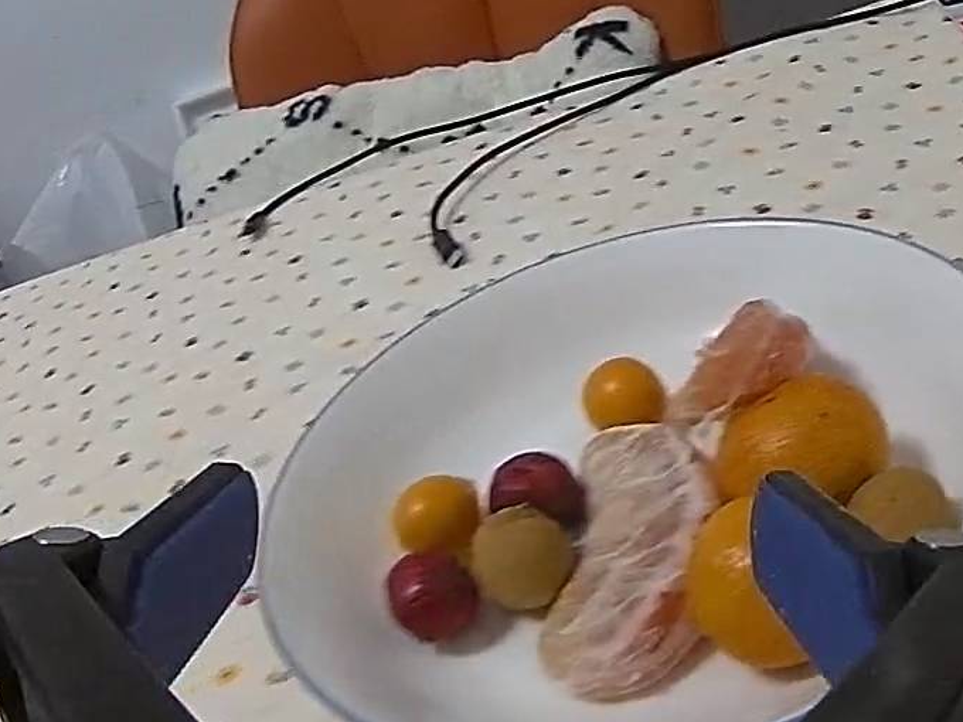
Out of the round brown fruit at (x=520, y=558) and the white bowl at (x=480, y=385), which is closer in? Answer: Going with the round brown fruit.
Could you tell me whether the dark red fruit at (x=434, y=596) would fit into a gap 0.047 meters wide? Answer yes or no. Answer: Yes
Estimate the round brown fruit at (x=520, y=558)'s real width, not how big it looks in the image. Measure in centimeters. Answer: Roughly 2.5 centimeters.
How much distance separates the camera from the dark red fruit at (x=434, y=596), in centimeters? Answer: The depth is 25.3 centimeters.
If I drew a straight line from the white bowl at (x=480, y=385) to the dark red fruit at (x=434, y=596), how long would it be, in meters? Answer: Roughly 0.091 meters.
